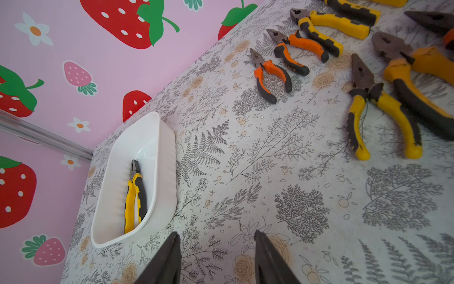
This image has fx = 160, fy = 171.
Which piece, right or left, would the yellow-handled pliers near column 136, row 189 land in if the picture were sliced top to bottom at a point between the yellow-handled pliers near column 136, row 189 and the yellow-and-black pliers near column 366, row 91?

left

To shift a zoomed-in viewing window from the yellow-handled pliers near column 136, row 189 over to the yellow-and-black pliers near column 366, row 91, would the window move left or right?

right

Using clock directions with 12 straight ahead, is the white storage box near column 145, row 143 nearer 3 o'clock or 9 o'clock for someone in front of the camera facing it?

3 o'clock

